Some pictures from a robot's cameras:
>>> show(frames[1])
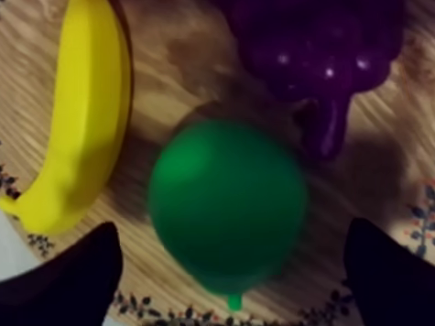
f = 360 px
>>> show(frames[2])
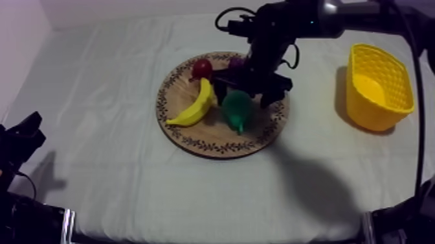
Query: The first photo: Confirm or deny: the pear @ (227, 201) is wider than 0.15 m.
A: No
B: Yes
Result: A
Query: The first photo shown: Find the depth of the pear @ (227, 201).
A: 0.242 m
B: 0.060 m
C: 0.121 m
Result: C
